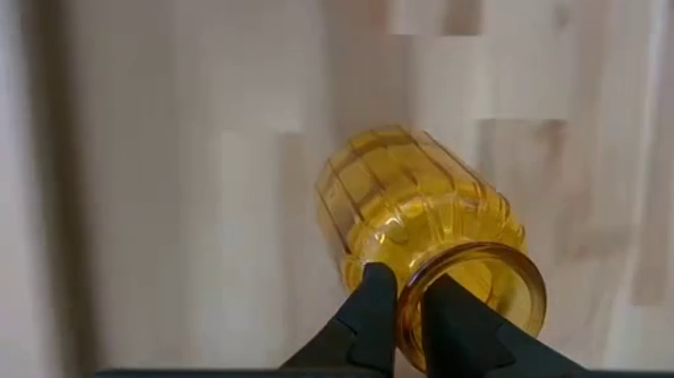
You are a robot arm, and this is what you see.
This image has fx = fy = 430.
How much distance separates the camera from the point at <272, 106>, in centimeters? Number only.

22

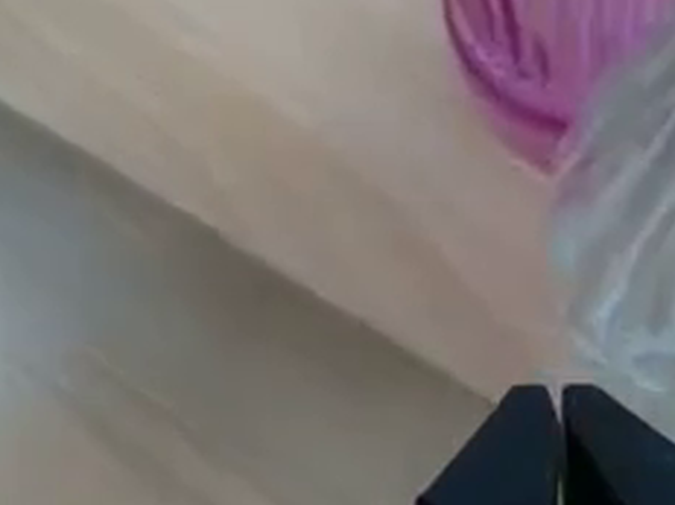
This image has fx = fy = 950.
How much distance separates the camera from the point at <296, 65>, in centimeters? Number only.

20

